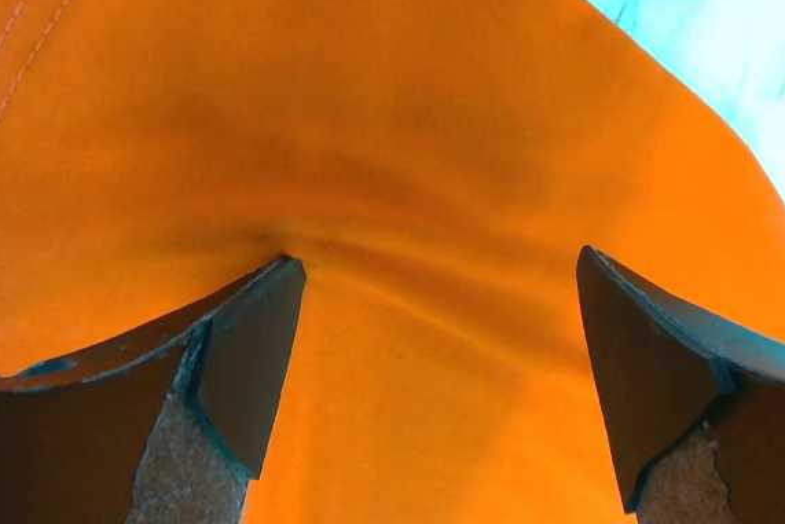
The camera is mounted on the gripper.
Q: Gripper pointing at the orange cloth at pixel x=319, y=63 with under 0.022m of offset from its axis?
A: nope
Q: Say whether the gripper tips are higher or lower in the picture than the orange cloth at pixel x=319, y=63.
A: lower
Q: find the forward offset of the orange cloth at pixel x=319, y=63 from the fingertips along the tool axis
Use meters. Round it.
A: roughly 0.03m
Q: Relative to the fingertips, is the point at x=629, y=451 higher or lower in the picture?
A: lower
